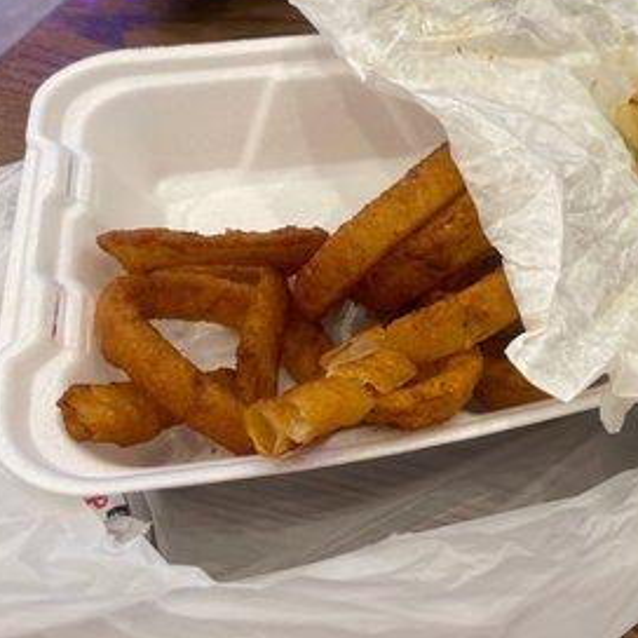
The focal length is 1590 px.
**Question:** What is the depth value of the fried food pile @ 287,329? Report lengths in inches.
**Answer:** 21.3 inches

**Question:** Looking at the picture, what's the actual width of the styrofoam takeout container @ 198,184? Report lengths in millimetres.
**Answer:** 213 millimetres

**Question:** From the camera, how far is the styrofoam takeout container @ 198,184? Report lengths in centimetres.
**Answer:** 63.3 centimetres

